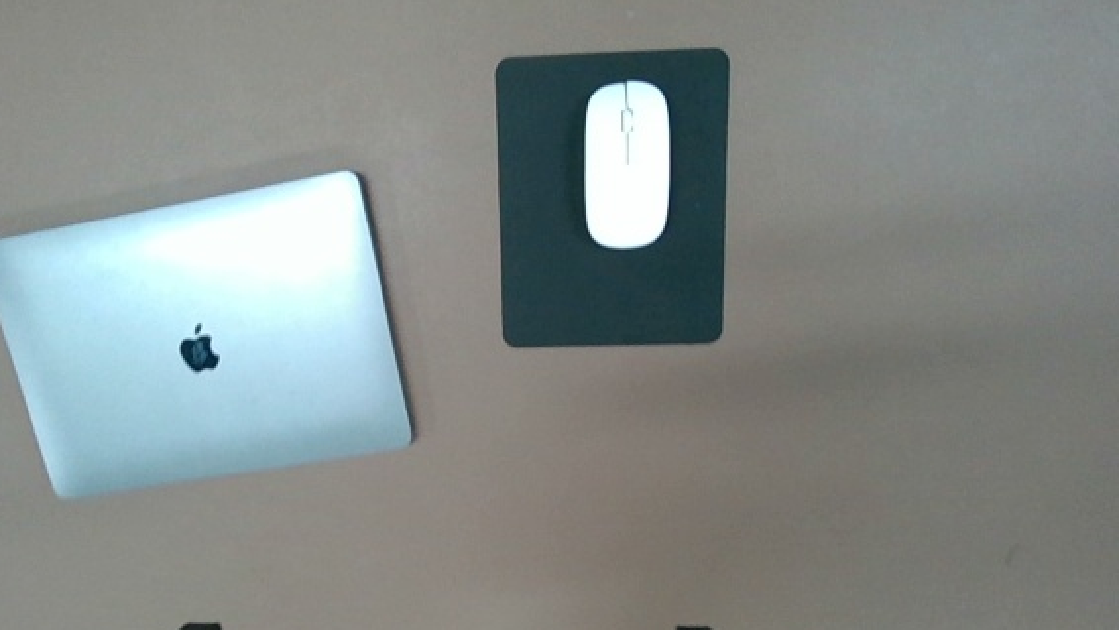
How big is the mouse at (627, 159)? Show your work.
Physical size ≈ 11.4 cm
Endpoints: (627, 81), (627, 249)
Size in the image = 249 - 81 = 168 px
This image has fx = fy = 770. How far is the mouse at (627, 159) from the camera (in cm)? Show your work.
Depth = focal length · physical size / size in the image = 770 · 11.4 / 168 = 52.2 cm
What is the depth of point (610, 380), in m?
0.59
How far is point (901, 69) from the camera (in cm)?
52.6
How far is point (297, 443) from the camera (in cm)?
60.7
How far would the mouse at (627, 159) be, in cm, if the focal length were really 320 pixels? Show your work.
Depth = focal length · physical size / size in the image = 320 · 11.4 / 168 = 21.7 cm
